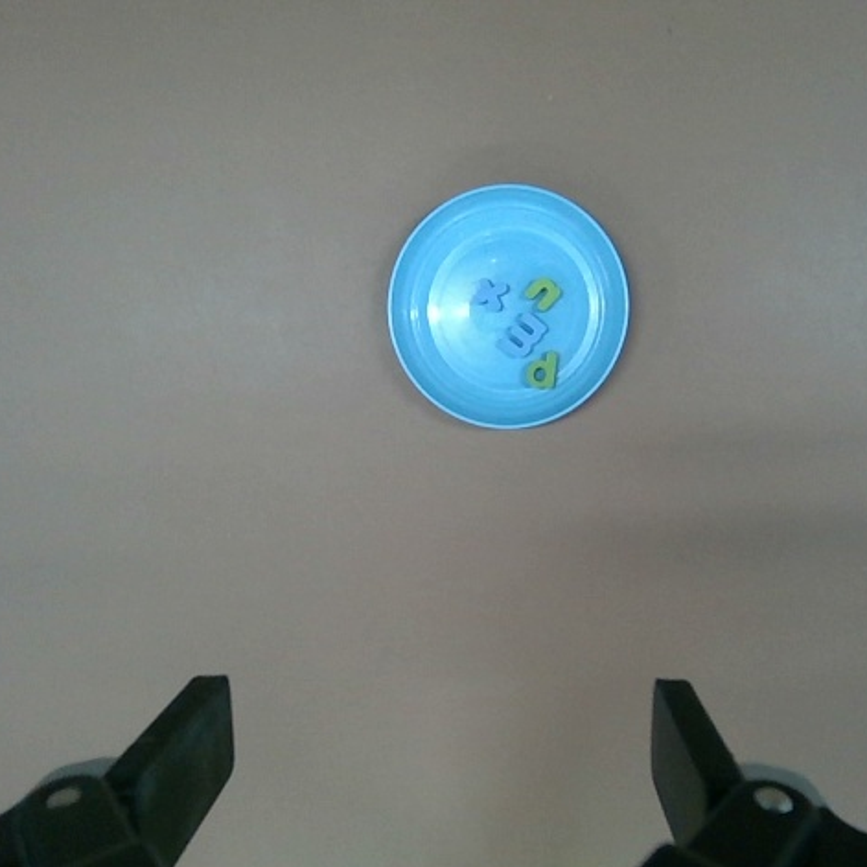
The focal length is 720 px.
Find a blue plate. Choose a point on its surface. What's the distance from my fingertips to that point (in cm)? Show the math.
Where the fingertips would meet: at (441, 719), depth ≈ 16.4 cm
Blue plate: at (444, 350), depth ≈ 61.4 cm
Forward = object depth - fingertip depth = 61.4 - 16.4 = 45.0 cm
Right of the fingertips ≈ -2.6 cm
Down from the fingertips ≈ -14.7 cm
Distance = sqrt(forward^2 + right^2 + down^2) = sqrt(45.0^2 + (-2.6)^2 + (-14.7)^2) = 47.4 cm
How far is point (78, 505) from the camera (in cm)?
65.0
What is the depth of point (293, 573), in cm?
65.1
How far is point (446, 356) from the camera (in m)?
0.614
